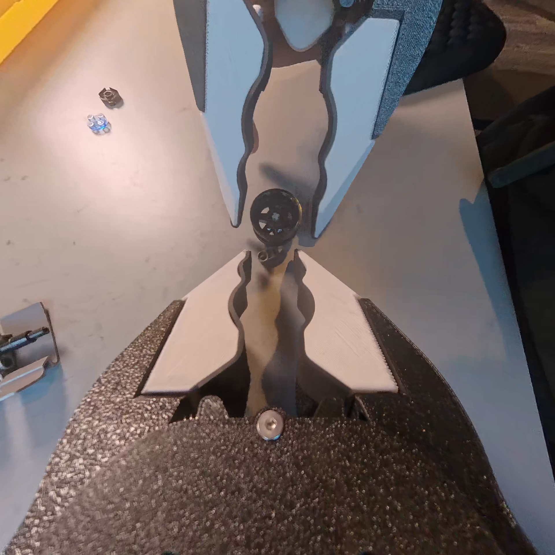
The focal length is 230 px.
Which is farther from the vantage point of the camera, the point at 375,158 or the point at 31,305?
the point at 375,158

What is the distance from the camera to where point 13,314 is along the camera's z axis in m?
0.143

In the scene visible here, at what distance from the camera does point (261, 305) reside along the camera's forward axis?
0.508 feet

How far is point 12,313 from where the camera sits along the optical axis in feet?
0.471

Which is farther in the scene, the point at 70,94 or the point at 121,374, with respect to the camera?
the point at 70,94

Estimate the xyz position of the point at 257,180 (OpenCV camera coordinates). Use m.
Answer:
(-0.016, -0.076, 0.184)

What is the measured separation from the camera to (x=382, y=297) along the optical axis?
0.521ft

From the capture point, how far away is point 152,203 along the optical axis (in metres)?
0.175

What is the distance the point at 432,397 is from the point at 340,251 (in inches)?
4.64

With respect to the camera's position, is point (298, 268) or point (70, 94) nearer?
point (298, 268)

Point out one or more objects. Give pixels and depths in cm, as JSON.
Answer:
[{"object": "small black pin", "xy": [266, 257], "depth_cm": 15.1}, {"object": "table", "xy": [120, 210], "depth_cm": 17.2}]

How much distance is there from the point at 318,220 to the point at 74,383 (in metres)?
0.175

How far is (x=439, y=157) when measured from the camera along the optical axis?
19.6 centimetres

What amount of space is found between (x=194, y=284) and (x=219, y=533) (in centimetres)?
13.3

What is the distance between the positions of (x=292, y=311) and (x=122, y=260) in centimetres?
12.2

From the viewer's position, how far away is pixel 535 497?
0.415 ft

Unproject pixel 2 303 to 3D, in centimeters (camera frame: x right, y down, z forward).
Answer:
(-17.6, 1.7, 14.9)

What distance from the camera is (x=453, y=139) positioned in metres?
0.202
